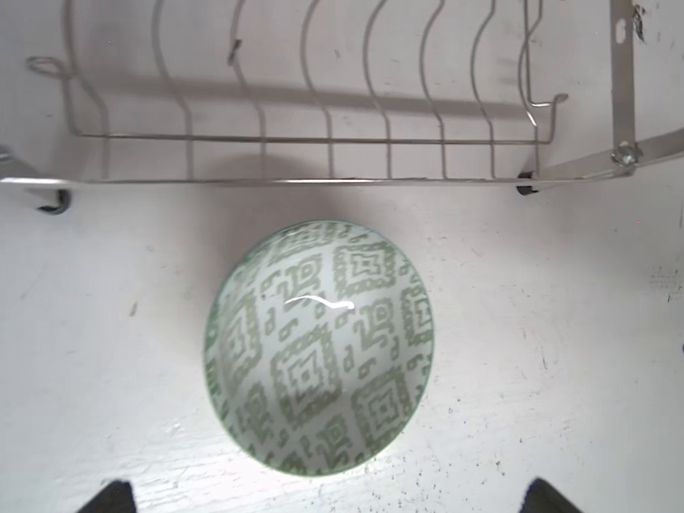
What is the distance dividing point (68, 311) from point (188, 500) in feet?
0.39

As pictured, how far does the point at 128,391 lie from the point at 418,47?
26.8 centimetres

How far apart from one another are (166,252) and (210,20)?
0.12 metres

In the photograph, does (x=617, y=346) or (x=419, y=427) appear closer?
(x=419, y=427)

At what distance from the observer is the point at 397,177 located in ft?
0.89

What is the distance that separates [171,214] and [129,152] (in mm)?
37

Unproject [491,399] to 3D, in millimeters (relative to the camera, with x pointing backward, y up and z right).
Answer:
(-301, -101, 111)

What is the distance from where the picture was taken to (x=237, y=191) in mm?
233

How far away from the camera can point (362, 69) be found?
0.26 m

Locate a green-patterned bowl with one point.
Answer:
[319, 348]

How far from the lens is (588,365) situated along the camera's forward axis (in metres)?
0.34

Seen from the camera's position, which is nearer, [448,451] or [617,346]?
[448,451]

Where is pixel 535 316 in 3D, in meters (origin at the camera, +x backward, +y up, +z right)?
(-0.315, -0.044, 0.149)

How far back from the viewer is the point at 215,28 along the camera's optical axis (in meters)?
0.23

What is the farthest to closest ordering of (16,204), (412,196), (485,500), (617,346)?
(617,346) → (485,500) → (412,196) → (16,204)

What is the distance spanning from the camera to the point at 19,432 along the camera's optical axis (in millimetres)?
195

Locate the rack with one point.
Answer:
(312, 138)

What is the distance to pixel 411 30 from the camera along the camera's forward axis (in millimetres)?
272

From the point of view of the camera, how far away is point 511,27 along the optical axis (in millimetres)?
303
